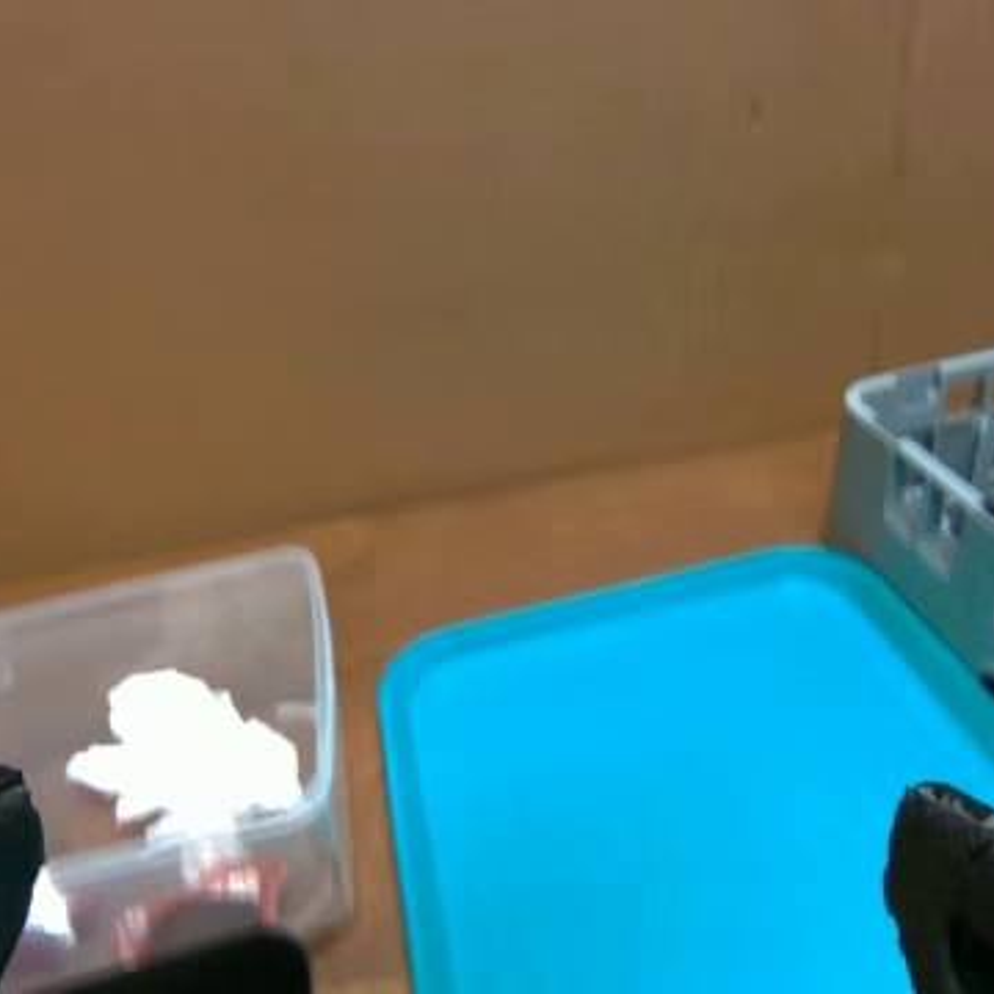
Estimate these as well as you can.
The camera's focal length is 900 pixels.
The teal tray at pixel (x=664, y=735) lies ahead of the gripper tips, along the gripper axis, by 0.300 meters.
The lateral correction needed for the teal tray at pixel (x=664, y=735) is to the right.
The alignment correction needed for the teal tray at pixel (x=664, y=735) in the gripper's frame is 0.103 meters to the right and 0.247 meters down.
